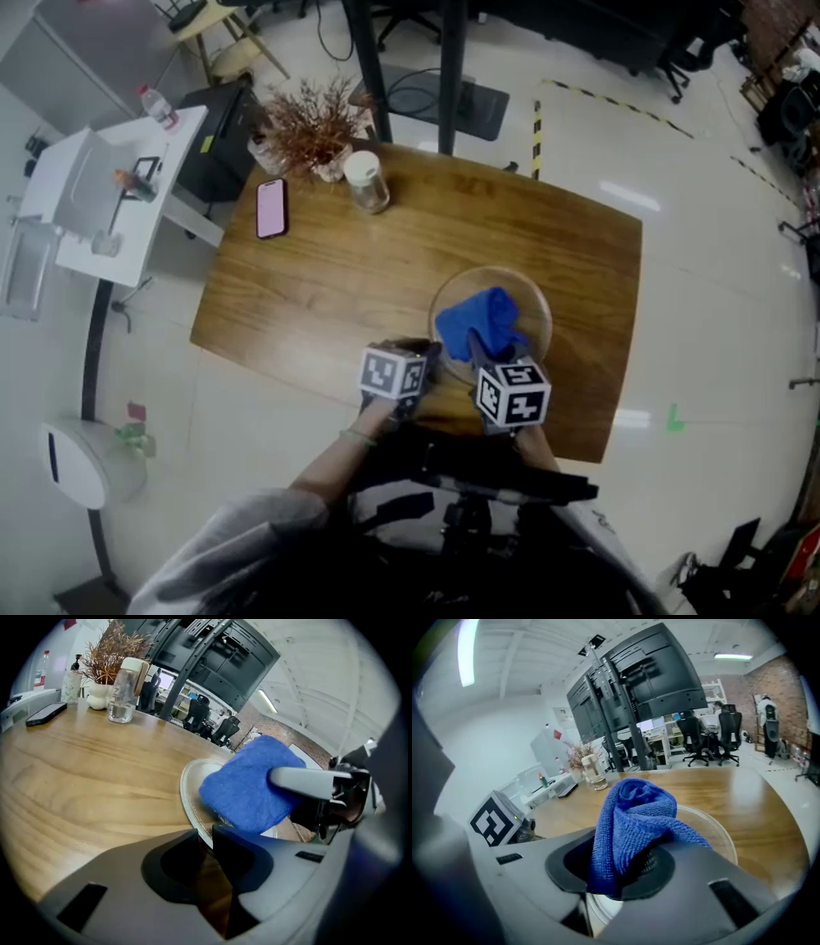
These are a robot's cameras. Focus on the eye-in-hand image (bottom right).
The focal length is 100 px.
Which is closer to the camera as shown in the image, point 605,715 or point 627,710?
point 627,710

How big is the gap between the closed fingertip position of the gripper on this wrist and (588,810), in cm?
23.8

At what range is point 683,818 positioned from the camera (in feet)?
0.55

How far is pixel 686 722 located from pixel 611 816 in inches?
85.41

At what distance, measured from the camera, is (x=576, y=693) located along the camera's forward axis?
74.9 centimetres

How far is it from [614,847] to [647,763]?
61.8 centimetres

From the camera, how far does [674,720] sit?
2.13 m

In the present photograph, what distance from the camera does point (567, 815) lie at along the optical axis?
1.083ft

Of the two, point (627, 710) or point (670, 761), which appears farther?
point (670, 761)

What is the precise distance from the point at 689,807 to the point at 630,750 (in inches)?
74.42

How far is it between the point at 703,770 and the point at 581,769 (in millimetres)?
555

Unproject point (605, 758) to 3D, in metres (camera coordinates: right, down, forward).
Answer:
(-0.307, -0.730, 3.063)

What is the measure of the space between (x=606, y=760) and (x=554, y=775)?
73.87 inches

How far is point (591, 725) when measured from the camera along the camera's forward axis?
32.88 inches

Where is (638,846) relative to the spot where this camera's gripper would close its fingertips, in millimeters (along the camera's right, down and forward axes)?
(26, -1, -40)

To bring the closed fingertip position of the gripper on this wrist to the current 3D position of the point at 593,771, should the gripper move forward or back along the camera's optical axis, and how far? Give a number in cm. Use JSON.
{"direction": "forward", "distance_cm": 28.8}

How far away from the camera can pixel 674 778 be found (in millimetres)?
322

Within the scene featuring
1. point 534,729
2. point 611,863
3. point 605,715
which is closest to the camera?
point 611,863

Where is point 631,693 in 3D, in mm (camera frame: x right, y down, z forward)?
(115, -582, 504)

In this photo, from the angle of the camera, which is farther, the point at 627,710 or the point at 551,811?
the point at 627,710

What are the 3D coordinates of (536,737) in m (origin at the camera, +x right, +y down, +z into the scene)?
(-1.275, -0.706, 1.252)

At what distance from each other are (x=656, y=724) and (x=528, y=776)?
2.82m

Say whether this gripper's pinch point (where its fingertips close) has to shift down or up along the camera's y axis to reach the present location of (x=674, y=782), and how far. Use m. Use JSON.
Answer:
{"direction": "up", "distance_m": 0.047}

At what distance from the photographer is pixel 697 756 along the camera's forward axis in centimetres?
169.0

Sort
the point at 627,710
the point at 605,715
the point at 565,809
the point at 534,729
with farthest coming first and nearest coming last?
the point at 534,729
the point at 605,715
the point at 627,710
the point at 565,809

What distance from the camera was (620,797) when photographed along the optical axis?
101mm

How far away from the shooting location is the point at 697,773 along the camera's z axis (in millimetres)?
289
